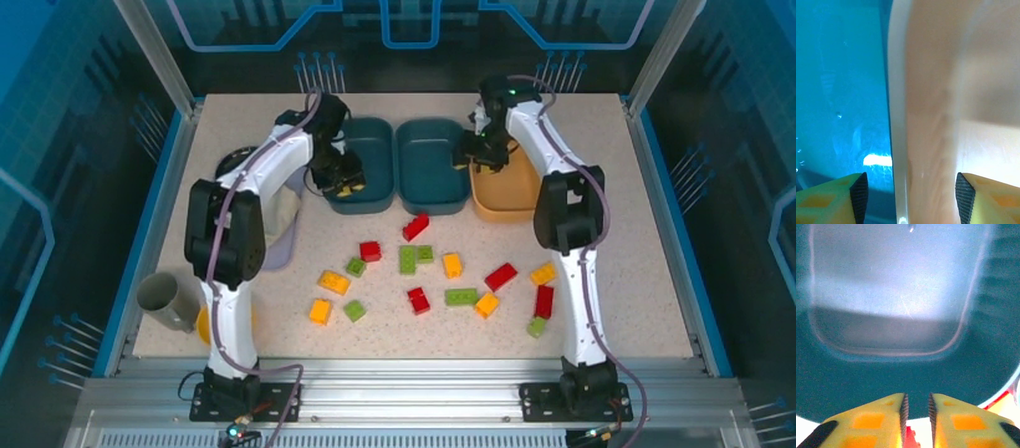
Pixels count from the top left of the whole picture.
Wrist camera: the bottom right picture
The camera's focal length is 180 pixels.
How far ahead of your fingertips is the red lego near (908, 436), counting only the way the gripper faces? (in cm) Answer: around 5.6 cm
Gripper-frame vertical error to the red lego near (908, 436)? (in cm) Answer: down: 11.2 cm
